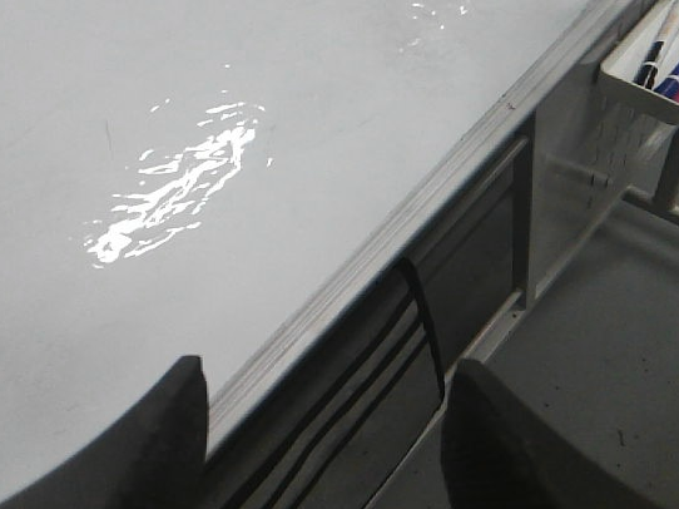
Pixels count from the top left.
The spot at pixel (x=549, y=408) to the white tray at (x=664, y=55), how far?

70.8 centimetres.

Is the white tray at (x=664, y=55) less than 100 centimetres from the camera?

Yes.

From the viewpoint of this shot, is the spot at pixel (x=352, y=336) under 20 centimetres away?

No.

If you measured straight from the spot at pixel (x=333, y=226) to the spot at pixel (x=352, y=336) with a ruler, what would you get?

14.1 centimetres.

